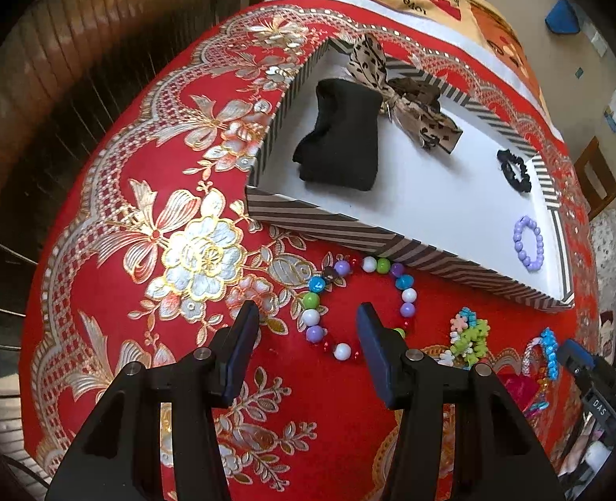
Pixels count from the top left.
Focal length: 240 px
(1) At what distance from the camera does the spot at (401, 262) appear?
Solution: 14.5 cm
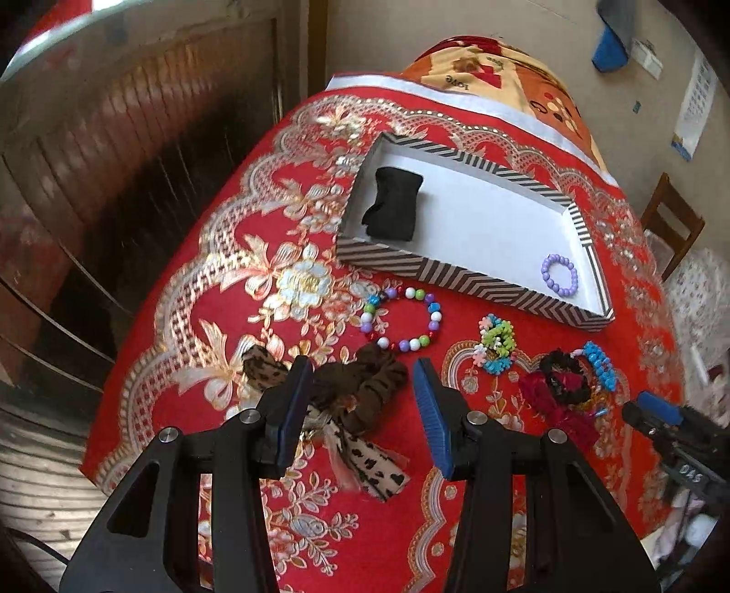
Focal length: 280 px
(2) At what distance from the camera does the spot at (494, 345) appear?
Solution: 23.2 cm
